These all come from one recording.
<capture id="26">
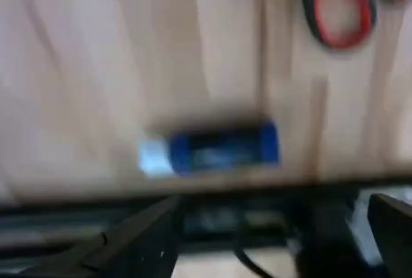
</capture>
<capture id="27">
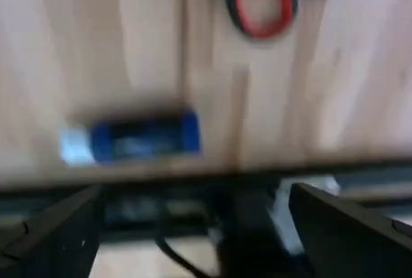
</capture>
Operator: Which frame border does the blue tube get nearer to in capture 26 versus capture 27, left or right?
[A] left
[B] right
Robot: B
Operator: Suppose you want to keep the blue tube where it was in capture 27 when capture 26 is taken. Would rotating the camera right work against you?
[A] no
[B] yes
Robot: A
